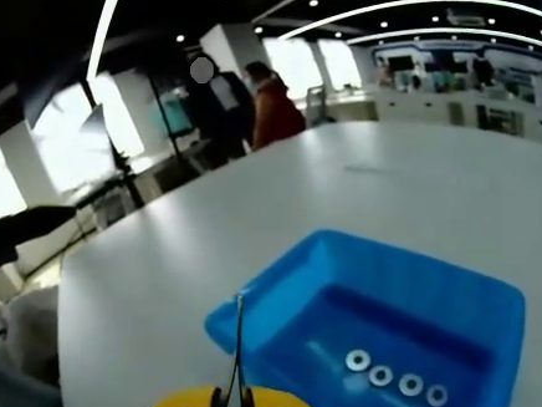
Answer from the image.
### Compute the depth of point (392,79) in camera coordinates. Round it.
Somewhere near 439 cm.

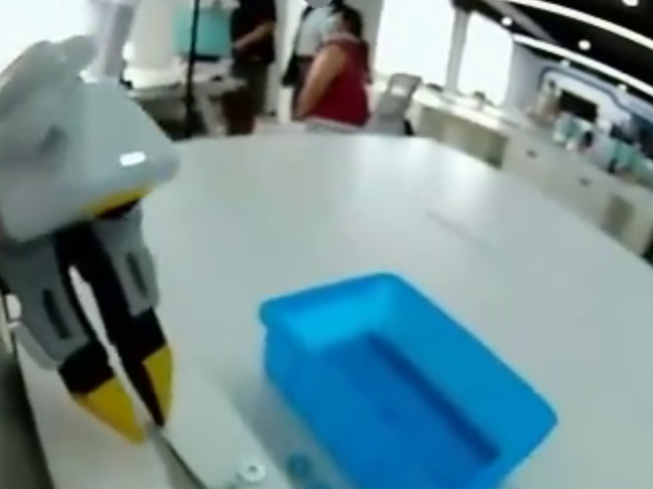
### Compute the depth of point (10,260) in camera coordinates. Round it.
Somewhere near 15 cm.

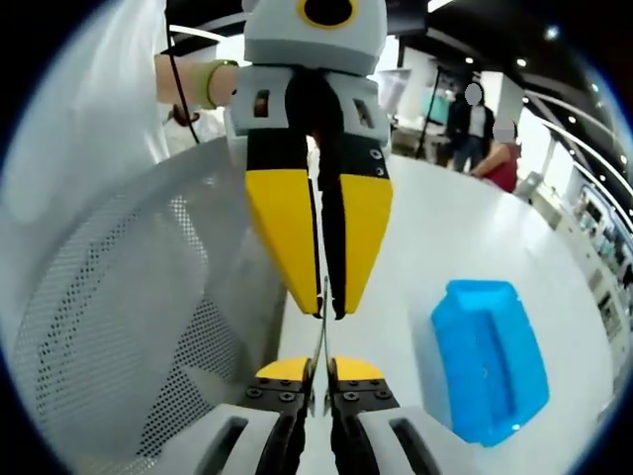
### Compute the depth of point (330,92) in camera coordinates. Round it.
Somewhere near 9 cm.

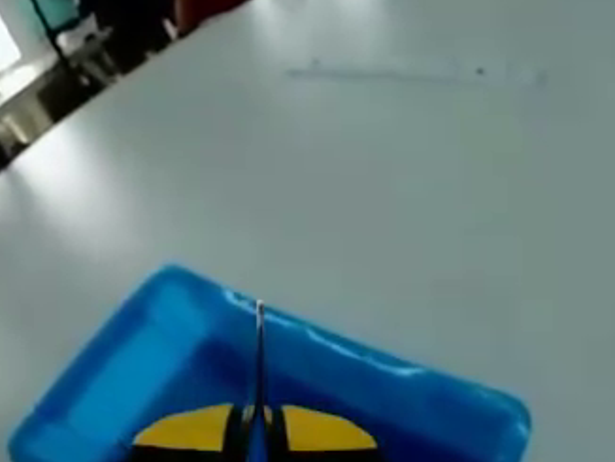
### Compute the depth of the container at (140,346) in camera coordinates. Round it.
Somewhere near 17 cm.

